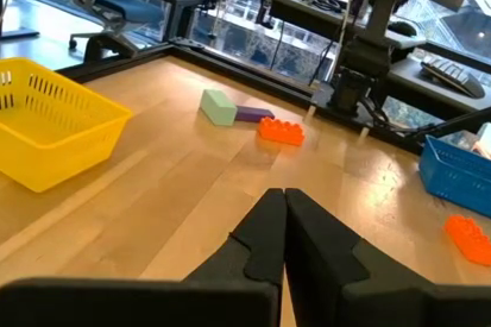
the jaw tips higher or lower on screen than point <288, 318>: Higher.
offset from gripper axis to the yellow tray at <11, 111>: Left by 27.2 centimeters / down by 5.9 centimeters.
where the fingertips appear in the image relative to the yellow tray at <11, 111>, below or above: Below.
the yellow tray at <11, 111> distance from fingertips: 41.5 centimeters.
